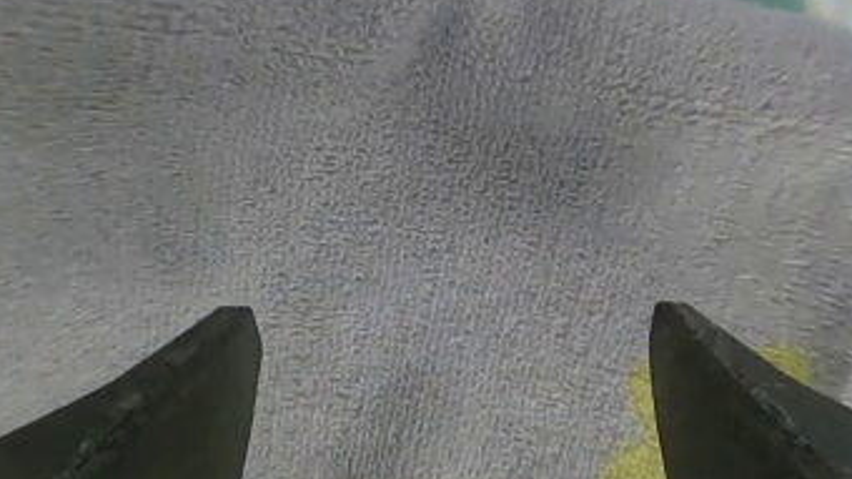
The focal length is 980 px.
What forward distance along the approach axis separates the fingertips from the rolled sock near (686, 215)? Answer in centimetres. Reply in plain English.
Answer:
I'd need a view that shows the rolled sock, and this one doesn't.
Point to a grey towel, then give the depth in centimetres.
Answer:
(279, 131), 14.7 centimeters
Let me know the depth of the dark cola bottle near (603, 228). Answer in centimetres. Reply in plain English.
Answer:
I can't answer that: there isn't a dark cola bottle in the photo.
